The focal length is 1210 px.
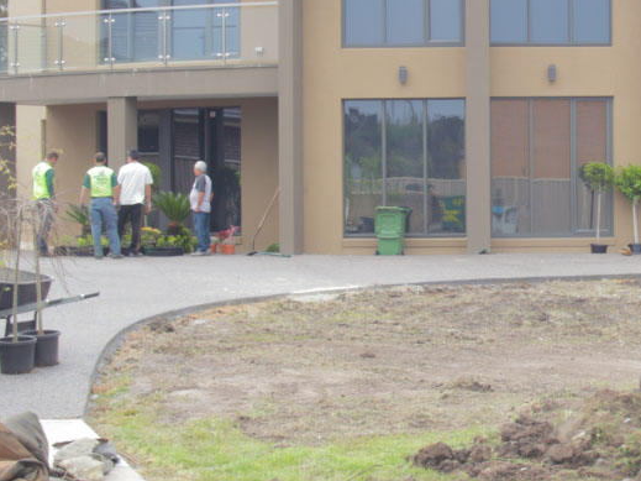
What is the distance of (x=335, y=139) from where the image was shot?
2460 cm

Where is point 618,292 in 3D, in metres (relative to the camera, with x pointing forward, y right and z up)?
(18.38, 4.57, -0.80)

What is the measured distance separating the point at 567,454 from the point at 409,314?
28.0 feet

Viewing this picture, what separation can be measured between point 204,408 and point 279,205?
47.2 ft

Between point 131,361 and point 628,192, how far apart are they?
46.2ft

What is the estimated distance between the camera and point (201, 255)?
23803 mm

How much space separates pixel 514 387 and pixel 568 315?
521 cm

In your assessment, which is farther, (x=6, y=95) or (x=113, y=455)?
(x=6, y=95)

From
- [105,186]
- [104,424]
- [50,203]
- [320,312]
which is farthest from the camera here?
[105,186]

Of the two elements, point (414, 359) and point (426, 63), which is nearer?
point (414, 359)

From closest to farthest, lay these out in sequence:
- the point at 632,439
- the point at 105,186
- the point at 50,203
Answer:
the point at 632,439
the point at 50,203
the point at 105,186

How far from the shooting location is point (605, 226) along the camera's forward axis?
79.6 ft

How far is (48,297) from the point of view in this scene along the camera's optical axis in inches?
613

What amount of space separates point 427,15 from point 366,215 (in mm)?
4241

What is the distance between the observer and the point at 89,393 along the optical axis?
34.8ft

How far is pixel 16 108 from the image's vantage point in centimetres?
2939

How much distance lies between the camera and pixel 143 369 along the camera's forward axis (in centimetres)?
1206

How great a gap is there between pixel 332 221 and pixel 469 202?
2832mm

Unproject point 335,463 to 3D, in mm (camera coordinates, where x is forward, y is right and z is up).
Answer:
(8210, 105, -1491)

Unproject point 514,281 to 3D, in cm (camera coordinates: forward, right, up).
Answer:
(1932, 311, -66)

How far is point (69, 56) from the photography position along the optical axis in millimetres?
25863

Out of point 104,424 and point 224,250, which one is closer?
point 104,424

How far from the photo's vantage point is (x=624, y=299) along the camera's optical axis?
17634mm
